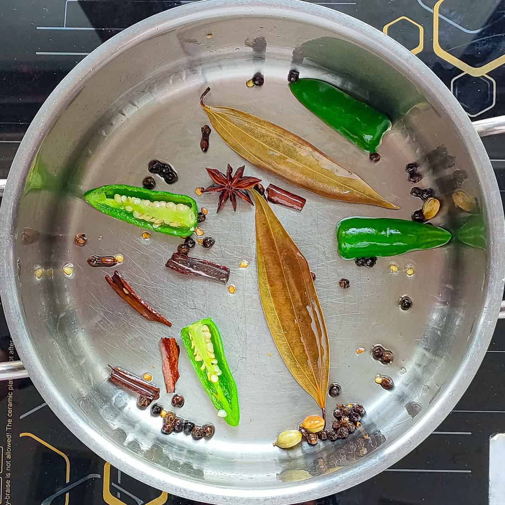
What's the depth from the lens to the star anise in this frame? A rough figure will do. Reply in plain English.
The distance between the camera and the star anise comes out to 336 millimetres.
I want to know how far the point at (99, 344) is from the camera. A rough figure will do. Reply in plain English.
The camera is separated from the point at (99, 344) by 344 millimetres.
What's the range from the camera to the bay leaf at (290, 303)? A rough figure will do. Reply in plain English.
The bay leaf at (290, 303) has a depth from the camera of 335 millimetres.
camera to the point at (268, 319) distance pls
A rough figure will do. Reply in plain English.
The distance from the camera to the point at (268, 319) is 338 millimetres.
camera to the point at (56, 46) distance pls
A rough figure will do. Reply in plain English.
The estimated depth of the point at (56, 46) from the camera is 336 millimetres.
